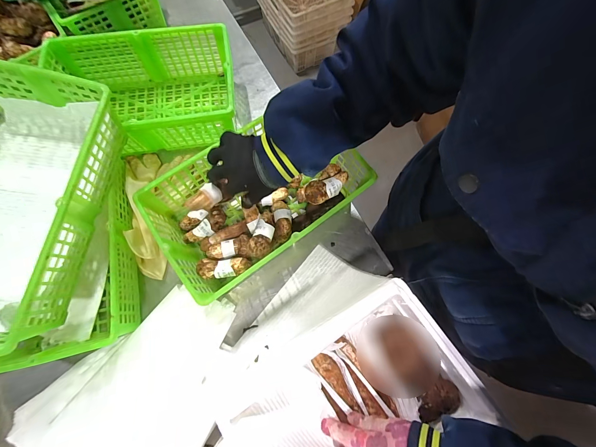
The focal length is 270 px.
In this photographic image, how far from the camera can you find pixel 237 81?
63.3cm

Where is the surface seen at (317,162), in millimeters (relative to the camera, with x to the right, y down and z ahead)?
(25, -80, 354)

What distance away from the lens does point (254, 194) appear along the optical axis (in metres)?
0.423

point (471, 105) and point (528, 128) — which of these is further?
point (471, 105)

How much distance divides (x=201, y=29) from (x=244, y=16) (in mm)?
1273

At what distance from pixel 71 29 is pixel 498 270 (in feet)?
2.737

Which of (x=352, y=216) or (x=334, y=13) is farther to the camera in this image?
(x=334, y=13)

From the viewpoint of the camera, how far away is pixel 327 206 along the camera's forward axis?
496 millimetres

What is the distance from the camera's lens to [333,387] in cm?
37.8

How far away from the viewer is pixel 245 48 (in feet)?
2.156

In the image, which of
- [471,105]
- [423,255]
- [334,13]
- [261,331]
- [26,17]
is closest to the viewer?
[471,105]

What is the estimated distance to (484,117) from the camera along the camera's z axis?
0.159m

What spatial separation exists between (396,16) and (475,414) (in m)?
0.489

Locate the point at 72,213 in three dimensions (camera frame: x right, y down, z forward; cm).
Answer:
(-28.8, -1.3, 34.9)

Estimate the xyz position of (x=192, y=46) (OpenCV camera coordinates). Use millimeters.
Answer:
(-216, -361, 556)

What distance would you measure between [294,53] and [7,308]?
1.472m

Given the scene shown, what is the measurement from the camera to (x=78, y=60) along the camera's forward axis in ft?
1.762

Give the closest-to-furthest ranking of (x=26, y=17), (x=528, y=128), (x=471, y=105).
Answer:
1. (x=528, y=128)
2. (x=471, y=105)
3. (x=26, y=17)

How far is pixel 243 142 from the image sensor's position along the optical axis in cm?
39.8

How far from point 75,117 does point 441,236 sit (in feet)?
1.831

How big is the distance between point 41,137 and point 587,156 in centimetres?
62.0

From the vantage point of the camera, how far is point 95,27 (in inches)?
22.37

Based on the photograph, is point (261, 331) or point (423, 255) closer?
point (423, 255)
